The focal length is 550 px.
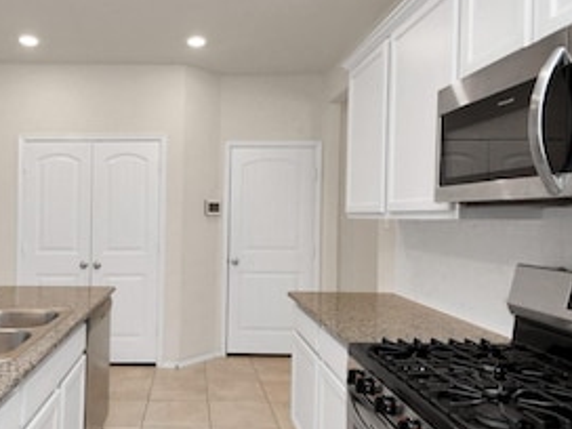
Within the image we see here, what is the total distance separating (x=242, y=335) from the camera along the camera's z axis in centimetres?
513

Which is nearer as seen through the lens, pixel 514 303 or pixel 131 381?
pixel 514 303

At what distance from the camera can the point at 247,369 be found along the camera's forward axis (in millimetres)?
4759

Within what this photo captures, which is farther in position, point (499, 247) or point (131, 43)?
point (131, 43)

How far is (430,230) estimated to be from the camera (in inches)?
118

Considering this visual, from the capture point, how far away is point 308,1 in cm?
340

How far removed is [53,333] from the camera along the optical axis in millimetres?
1912

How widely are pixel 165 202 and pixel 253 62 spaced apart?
143 centimetres

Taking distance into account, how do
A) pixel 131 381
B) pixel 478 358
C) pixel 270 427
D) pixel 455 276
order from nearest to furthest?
pixel 478 358 → pixel 455 276 → pixel 270 427 → pixel 131 381

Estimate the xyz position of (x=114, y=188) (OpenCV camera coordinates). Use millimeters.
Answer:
(-1524, -232, 4612)

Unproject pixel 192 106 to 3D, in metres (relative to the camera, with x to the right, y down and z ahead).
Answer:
(-0.85, -0.95, 4.73)

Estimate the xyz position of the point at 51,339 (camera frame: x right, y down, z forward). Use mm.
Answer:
(-834, 442, 1820)

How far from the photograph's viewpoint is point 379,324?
2418 mm

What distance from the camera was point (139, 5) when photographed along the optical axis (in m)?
3.29

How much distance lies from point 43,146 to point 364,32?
278 centimetres

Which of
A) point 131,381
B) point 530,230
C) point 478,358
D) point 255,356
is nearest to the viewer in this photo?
point 478,358

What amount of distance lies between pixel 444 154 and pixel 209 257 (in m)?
3.30

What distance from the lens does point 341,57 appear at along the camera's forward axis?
15.4 feet

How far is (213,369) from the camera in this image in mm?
4700

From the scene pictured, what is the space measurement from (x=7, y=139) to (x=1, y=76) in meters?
0.55

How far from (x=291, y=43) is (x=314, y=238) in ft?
5.93

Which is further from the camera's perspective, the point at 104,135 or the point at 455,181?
the point at 104,135

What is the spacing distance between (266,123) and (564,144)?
3.94 metres
